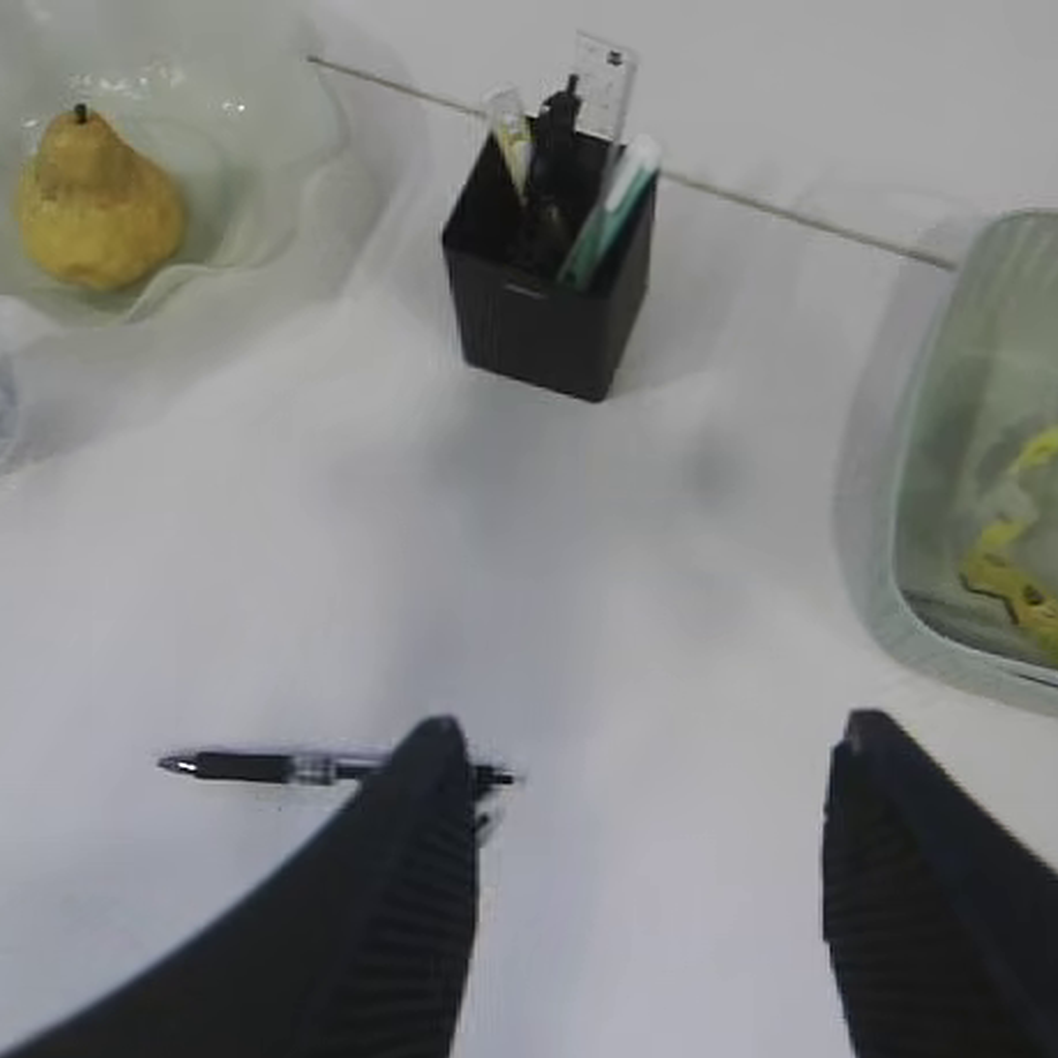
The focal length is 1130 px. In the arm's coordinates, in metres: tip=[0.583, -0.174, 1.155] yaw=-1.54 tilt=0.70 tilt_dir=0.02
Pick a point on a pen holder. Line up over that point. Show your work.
Pen holder: at (540, 333)
Going straight down, the gripper lands at: (622, 805)
Gap right in the image: about -0.037 m
Gap up in the image: about 0.205 m
Image right, in the arm's axes = (cos(yaw), sin(yaw)) = (cos(-1.54), sin(-1.54)) = (0.031, -1.000)
Image up, in the arm's axes = (-sin(yaw), cos(yaw)) = (1.000, 0.031)
Move = gap right * image right + gap up * image up = -0.037 * (0.031, -1.000) + 0.205 * (1.000, 0.031) = (0.204, 0.043) m
Goal = tip + move = (0.583, -0.174) + (0.204, 0.043) = (0.787, -0.131) m
Length of the move = sqrt(0.204^2 + 0.043^2) = 0.208 m
Lined up before the move (within 0.02 m)? 0.208 >= 0.02, so no
